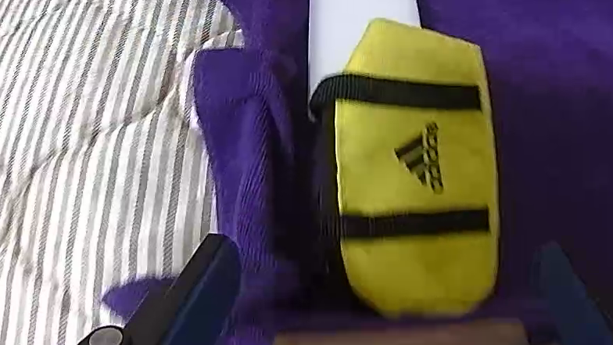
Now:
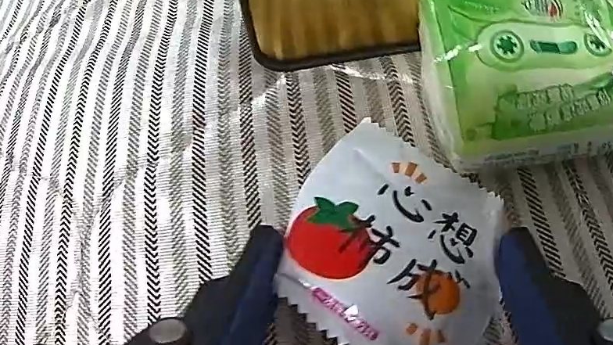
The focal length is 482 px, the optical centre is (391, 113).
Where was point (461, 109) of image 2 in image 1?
out of view
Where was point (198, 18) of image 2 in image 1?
out of view
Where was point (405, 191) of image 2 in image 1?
out of view
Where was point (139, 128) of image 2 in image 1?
out of view
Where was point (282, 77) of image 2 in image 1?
out of view
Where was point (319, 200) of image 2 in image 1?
out of view
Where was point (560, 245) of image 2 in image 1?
out of view
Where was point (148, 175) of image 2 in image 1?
out of view
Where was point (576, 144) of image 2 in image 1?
out of view
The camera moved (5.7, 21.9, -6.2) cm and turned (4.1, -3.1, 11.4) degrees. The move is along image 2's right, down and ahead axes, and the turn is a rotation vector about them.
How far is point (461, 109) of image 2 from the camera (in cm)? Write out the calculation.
Same point in image 1: out of view, so can't triangulate
Depth by eye ≈ 12.6 cm
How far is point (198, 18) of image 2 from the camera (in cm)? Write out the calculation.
Same point in image 1: out of view, so can't triangulate
Depth by eye ≈ 17.9 cm
